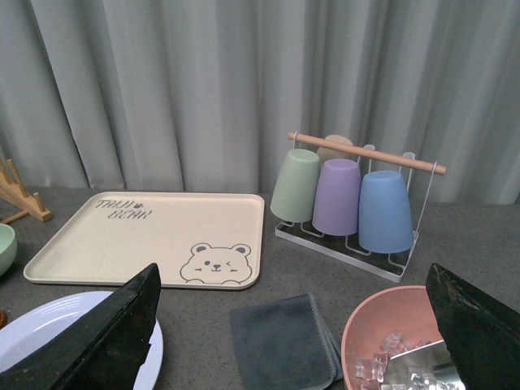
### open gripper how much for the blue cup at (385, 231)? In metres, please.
0.070 metres.

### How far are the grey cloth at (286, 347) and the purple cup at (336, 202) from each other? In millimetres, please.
216 millimetres.

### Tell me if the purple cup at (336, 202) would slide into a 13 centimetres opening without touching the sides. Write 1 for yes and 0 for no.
1

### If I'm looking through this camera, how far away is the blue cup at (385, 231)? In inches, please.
18.0 inches.

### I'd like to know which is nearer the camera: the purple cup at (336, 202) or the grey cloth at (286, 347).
The grey cloth.

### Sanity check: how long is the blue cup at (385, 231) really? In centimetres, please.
11.7 centimetres.

